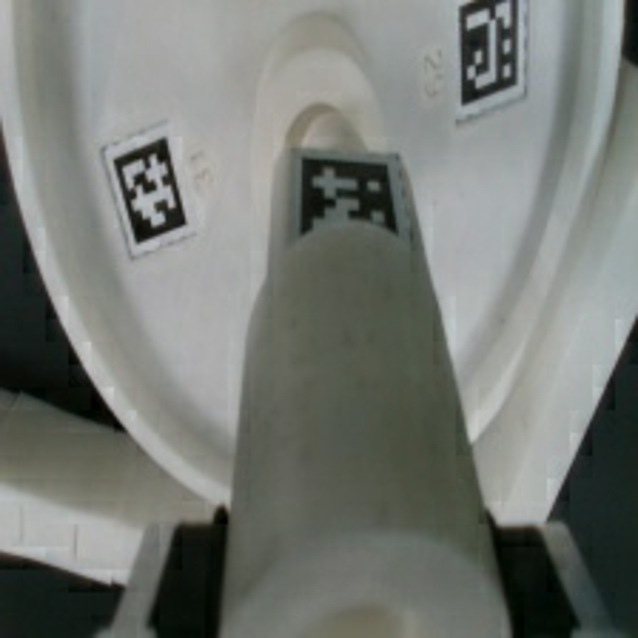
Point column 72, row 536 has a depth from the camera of 17.7 cm.
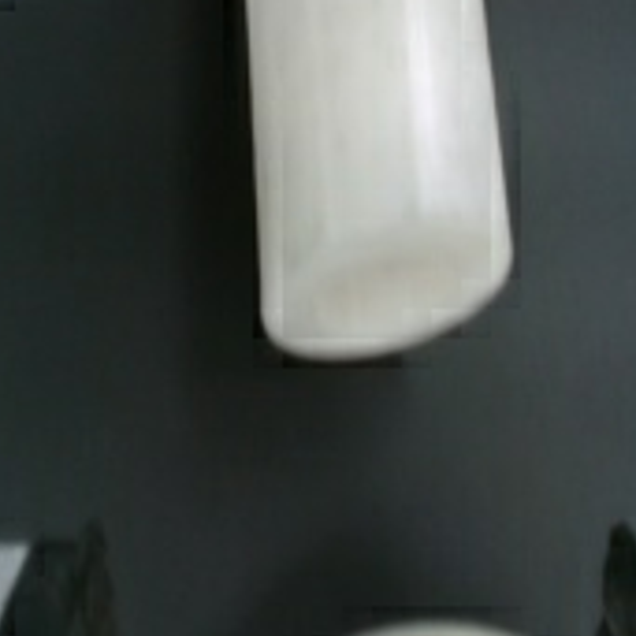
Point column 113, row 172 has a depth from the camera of 12.4 cm.
